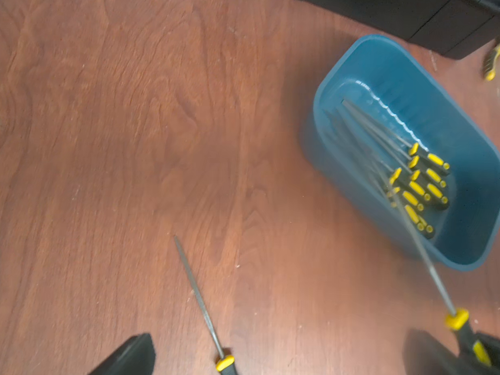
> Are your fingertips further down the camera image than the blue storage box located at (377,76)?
Yes.
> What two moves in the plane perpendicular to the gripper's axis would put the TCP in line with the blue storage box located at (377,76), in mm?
It's 123 mm right and 46 mm up.
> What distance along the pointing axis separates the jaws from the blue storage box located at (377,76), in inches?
About 12.2 in.
